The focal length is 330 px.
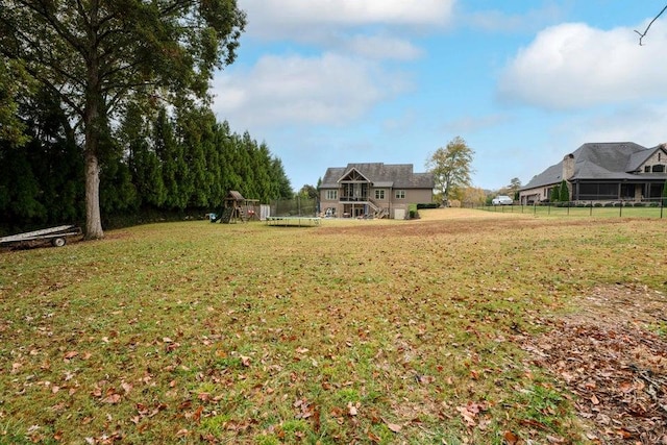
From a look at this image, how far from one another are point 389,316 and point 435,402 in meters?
2.13

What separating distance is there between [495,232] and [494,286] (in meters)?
9.45

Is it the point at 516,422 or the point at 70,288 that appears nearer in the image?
the point at 516,422

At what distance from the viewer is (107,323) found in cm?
522

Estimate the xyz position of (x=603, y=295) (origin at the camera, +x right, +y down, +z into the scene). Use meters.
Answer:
(5.07, 1.37, 6.12)

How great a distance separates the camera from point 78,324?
5.20 metres

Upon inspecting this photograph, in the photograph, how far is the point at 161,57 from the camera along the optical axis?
13852 mm

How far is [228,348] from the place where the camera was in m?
4.44

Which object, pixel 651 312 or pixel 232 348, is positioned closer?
pixel 232 348

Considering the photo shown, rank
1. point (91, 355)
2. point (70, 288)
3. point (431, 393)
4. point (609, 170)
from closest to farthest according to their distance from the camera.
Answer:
point (431, 393) → point (91, 355) → point (70, 288) → point (609, 170)

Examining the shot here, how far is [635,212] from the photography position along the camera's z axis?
24.0m

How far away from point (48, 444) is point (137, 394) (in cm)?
76

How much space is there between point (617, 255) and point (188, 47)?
1879cm

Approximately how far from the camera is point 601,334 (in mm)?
4594

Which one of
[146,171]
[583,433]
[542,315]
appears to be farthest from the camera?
[146,171]

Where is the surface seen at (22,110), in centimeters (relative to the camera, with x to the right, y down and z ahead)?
(-1607, -576, 1686)

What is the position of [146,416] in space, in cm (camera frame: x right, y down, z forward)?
(-183, 189, 319)

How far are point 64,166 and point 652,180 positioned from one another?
53.4 meters

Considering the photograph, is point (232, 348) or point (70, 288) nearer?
point (232, 348)

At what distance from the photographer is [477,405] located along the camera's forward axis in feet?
10.7

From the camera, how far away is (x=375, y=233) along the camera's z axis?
17609mm

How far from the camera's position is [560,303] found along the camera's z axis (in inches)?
227

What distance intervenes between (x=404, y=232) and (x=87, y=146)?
54.0ft
